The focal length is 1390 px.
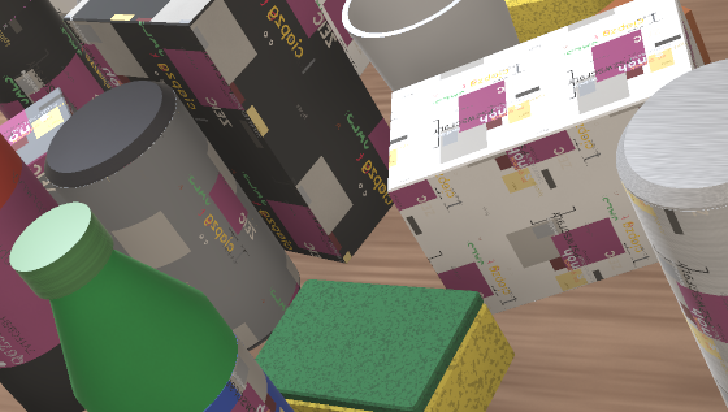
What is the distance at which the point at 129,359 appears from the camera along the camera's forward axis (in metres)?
0.44

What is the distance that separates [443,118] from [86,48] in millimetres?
188

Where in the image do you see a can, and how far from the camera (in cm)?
[173,203], 58.8 cm

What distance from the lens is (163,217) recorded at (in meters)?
0.59

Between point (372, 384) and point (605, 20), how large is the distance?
0.17 metres

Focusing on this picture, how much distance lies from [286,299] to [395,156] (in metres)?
0.12

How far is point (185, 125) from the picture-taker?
593 millimetres

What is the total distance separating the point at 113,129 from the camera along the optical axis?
59.0cm

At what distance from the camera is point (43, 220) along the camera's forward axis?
1.459ft

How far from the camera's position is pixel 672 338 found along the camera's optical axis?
1.732ft

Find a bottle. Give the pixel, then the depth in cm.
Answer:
[185,393], 44.7 cm

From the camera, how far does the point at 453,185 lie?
1.769 ft

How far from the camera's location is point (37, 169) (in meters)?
0.72

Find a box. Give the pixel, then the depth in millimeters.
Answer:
(534, 154), 528 millimeters

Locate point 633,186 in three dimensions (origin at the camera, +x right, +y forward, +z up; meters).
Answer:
(0.080, 0.415, 0.006)

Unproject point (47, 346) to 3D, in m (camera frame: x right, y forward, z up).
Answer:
(-0.147, 0.642, -0.065)

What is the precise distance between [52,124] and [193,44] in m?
0.18
